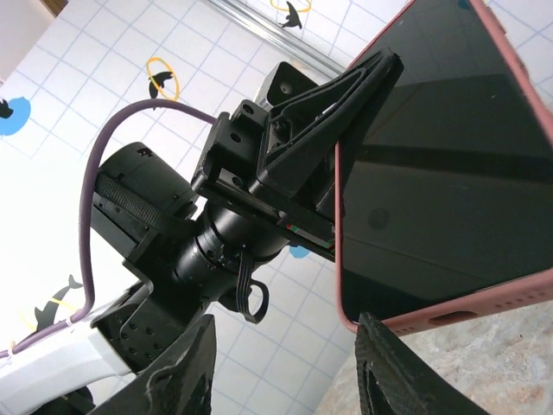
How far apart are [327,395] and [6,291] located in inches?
27.33

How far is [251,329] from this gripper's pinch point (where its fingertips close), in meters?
0.680

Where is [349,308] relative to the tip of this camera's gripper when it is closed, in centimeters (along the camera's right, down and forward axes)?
(2.0, -0.3, 1.3)

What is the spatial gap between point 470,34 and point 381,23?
1.930ft

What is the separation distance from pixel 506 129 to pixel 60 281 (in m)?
0.837

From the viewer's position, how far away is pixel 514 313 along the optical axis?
0.369m

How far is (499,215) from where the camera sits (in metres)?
0.077

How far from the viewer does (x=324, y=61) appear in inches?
30.96

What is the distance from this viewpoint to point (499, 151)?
3.32 inches

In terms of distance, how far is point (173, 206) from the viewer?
22.9 centimetres

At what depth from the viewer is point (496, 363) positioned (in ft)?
1.157

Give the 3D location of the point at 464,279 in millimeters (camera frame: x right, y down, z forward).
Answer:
(43, 17, 78)

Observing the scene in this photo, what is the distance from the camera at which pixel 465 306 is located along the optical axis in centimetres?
7.8

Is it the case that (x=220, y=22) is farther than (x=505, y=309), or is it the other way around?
(x=220, y=22)

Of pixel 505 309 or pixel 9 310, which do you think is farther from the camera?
pixel 9 310

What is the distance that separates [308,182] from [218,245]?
7.1 centimetres

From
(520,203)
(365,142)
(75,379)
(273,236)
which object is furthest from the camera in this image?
(75,379)

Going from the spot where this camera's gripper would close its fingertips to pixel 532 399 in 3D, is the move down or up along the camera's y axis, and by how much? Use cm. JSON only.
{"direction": "down", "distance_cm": 13.6}

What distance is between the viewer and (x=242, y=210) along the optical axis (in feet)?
0.588

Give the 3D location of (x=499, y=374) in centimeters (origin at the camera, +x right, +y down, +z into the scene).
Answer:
(22.5, 17.0, 34.1)

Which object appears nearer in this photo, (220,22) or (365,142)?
(365,142)

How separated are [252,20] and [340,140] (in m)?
0.745

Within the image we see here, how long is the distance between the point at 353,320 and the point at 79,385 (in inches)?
11.26

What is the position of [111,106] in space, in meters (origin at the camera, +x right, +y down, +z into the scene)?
(-0.378, -0.228, 0.756)

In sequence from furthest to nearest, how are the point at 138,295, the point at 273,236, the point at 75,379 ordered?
the point at 75,379 → the point at 138,295 → the point at 273,236

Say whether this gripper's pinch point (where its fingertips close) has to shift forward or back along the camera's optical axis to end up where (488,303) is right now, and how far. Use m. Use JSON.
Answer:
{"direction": "back", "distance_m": 0.020}

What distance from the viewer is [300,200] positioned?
174 millimetres
